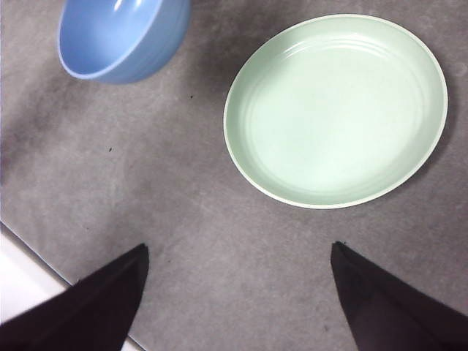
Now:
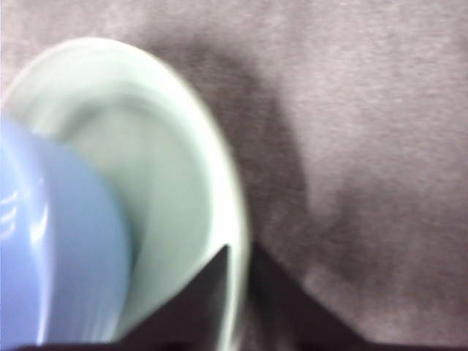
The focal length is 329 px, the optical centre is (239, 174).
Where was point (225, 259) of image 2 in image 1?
on the gripper
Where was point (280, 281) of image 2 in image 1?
on the gripper
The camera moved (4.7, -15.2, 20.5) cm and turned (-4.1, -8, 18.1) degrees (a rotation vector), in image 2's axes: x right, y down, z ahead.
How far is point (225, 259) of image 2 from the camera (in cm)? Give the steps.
In image 1: it moves with the camera, so can't triangulate
Depth by eye ≈ 10.7 cm
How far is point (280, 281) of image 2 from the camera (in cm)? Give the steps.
In image 1: it moves with the camera, so can't triangulate
Depth by eye ≈ 9.1 cm
